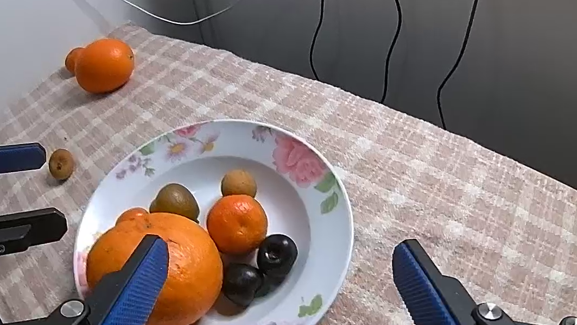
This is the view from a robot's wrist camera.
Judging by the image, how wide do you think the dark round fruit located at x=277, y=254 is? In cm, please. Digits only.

2.2

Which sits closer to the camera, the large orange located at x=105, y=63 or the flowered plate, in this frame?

flowered plate

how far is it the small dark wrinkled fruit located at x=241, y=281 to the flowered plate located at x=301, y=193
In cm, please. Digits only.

6.9

